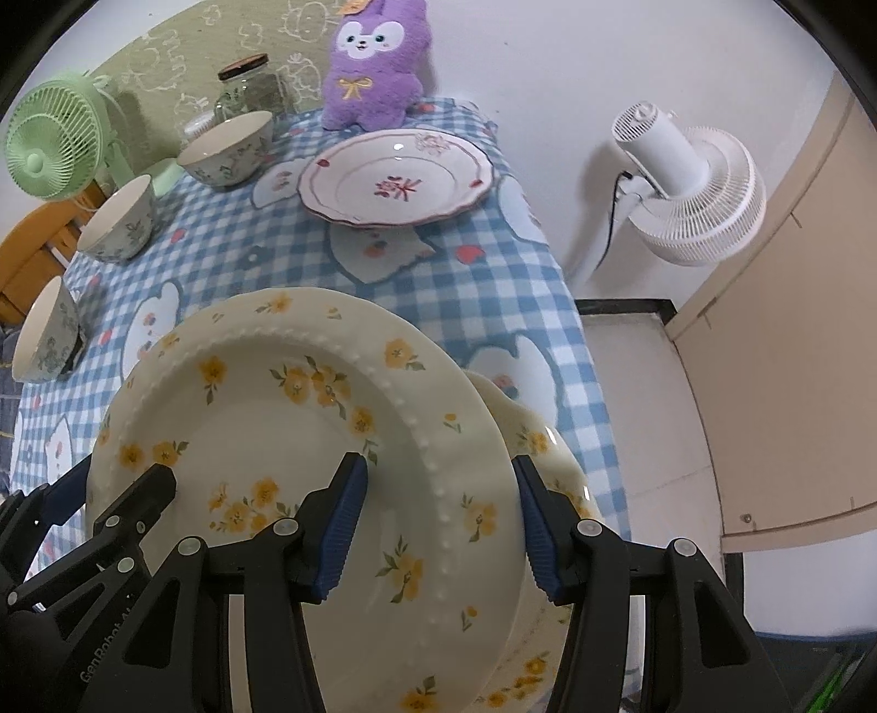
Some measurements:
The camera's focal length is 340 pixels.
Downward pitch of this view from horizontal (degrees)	63
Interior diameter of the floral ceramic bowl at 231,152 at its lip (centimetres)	11
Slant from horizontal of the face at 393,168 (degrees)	5
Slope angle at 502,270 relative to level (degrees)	0
